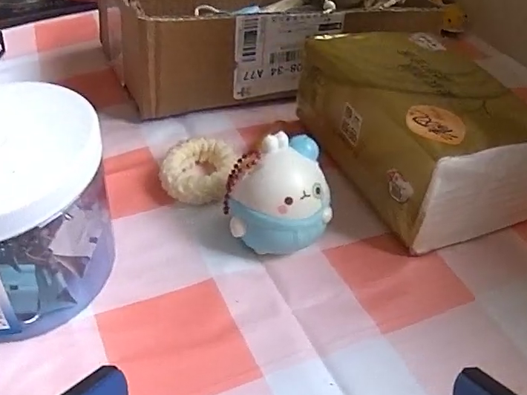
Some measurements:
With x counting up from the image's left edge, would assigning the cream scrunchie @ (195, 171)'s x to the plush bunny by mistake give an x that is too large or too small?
too small
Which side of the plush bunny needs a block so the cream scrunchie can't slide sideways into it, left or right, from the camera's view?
left
